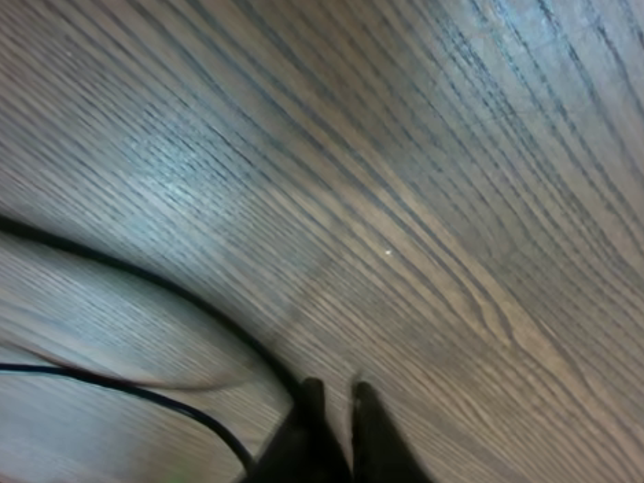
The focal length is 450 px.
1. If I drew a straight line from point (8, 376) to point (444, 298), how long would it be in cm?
22.7 cm
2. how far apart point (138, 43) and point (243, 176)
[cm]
4.9 cm
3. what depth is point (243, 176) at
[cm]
15.3 cm
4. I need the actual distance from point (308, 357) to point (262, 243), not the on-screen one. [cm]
6.8 cm
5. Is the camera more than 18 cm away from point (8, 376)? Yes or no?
yes
